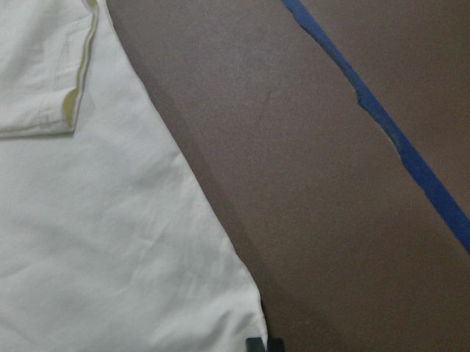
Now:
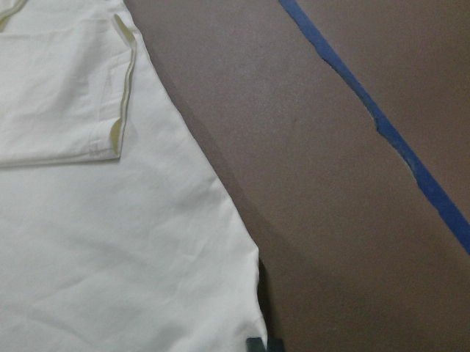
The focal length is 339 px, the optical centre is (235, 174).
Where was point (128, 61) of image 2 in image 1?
[88, 27]
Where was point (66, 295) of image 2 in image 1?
[5, 285]
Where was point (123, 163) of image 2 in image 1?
[77, 137]
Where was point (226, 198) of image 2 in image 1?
[190, 175]
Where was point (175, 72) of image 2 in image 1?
[140, 39]
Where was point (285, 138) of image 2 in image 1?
[258, 111]
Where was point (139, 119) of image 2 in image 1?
[98, 89]
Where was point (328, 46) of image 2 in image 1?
[308, 13]
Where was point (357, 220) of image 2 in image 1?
[335, 200]
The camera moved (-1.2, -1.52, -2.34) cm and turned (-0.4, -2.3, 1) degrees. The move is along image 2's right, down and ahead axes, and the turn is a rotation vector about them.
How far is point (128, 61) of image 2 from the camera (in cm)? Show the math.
In image 1: (88, 27)
Lens distortion: small
Corrected for the turn = (88, 27) rotated by (0.4, 2.3, -1) degrees = (101, 29)
Shift in y = 29 − 61 = -32 px
Pixels from centre = 29 − 174 = -145 px
Depth = (focal length × move down − pixels from centre × move ahead) ÷ shift = (339 × (-1.52) − (-145) × (-2.34)) ÷ (-32) = (-515.28 − 339.3) ÷ (-32) = -854.58 ÷ (-32) = 26.7 cm
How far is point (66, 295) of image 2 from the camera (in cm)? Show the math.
In image 1: (5, 285)
Lens distortion: small
Corrected for the turn = (5, 285) rotated by (0.4, 2.3, -1) degrees = (27, 283)
Shift in x = 27 − 66 = -39 px
Pixels from centre = 27 − 235 = -208 px
Depth = (focal length × move right − pixels from centre × move ahead) ÷ shift = (339 × (-1.2) − (-208) × (-2.34)) ÷ (-39) = (-406.8 − 486.72) ÷ (-39) = -893.52 ÷ (-39) = 22.9 cm
